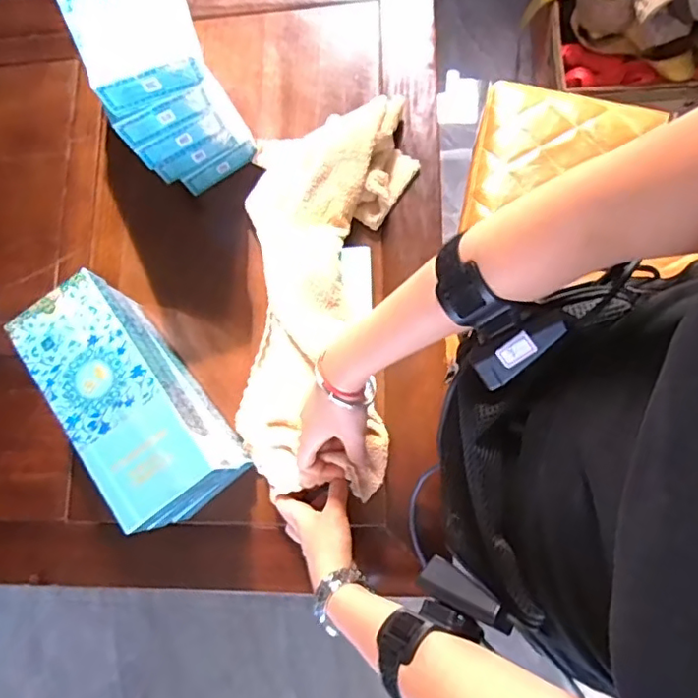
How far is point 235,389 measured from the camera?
0.640m

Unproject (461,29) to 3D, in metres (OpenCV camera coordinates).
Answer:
(0.294, -0.836, 1.514)

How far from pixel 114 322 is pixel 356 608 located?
1.083 feet

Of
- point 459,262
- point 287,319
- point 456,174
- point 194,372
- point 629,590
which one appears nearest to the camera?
point 629,590

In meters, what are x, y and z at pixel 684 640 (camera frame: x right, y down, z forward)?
(0.113, 0.099, 0.196)

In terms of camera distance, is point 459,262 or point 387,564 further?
point 387,564

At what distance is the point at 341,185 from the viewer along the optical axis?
2.054 feet

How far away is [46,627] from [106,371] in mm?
1037

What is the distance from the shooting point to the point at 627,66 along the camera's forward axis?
117.4 centimetres

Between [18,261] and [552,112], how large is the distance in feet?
2.626

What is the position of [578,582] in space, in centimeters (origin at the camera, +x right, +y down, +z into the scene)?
(13.1, 13.3, 33.0)

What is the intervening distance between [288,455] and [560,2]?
3.835 feet

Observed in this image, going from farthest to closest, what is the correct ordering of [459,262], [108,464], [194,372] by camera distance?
[194,372] → [108,464] → [459,262]

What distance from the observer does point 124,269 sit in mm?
672

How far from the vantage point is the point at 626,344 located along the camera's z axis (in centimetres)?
37.0

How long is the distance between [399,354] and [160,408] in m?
0.227

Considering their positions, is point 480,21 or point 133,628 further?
point 480,21

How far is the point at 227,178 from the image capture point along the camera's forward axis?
691 mm

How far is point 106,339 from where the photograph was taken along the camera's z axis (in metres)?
0.536

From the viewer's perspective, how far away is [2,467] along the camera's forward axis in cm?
64.6

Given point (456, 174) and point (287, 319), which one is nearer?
point (287, 319)

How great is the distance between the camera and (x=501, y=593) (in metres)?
0.412

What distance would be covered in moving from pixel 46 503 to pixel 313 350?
1.118 feet
